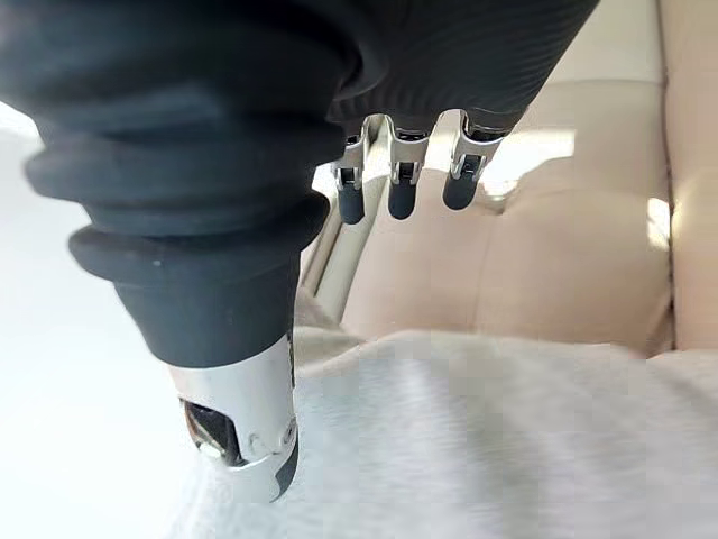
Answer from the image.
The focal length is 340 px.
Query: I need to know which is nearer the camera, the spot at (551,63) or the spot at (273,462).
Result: the spot at (551,63)
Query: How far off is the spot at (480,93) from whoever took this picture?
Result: roughly 6.8 centimeters
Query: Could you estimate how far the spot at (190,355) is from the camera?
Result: roughly 6.8 centimeters
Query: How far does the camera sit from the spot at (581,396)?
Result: roughly 12.1 centimeters
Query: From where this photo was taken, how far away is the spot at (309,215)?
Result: roughly 6.6 centimeters
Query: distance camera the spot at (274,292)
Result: roughly 6.9 centimeters
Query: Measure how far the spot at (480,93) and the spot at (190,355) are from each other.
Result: roughly 7.8 centimeters
